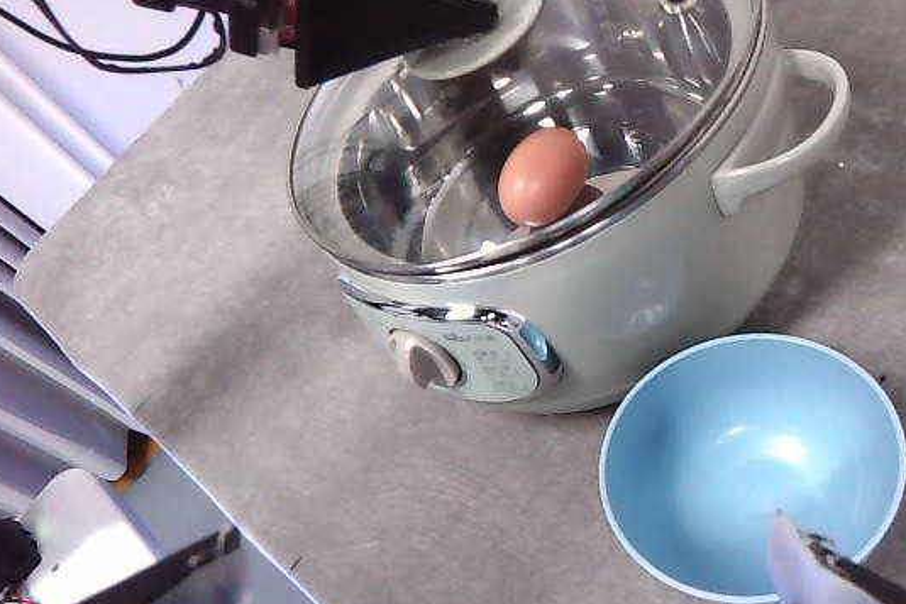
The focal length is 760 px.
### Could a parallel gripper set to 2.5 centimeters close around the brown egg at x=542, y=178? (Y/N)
N.

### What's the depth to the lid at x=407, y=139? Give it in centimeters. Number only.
45.5

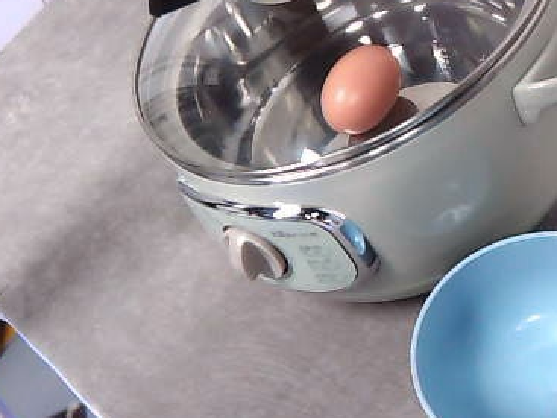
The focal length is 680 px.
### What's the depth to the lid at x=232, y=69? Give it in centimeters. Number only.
45.3

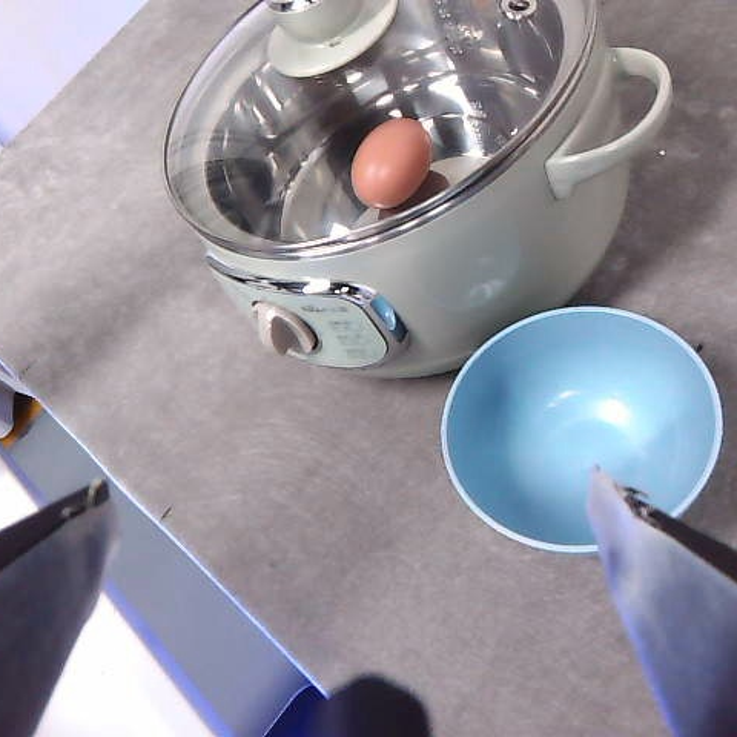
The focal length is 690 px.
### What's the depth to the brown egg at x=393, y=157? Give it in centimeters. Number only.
40.1

